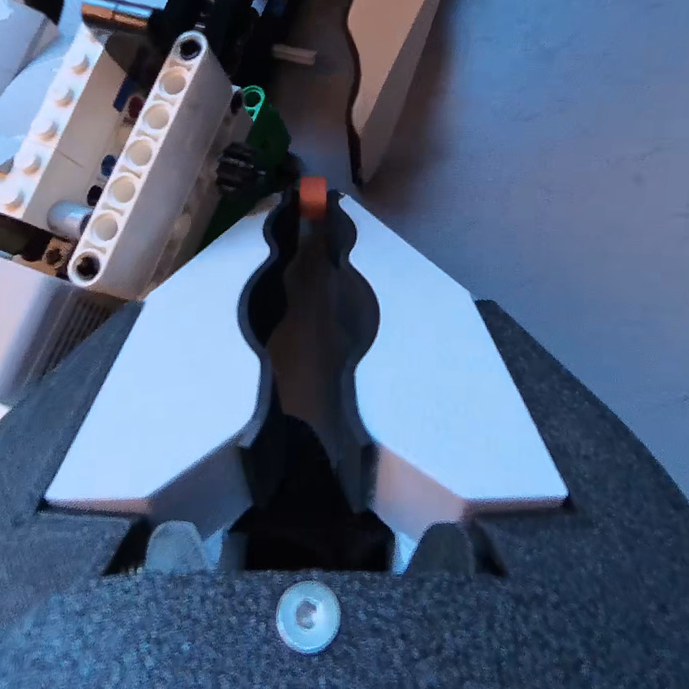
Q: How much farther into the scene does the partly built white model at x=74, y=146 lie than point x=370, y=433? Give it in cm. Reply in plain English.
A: Around 2.6 cm deeper.
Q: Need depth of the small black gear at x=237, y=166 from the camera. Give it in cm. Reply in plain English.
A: Roughly 10.7 cm.
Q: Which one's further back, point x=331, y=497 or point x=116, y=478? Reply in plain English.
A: Point x=331, y=497 is further.
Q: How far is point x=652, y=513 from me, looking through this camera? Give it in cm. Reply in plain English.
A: Estimated at 6.9 cm.
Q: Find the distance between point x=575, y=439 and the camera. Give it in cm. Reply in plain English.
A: About 7.6 cm.
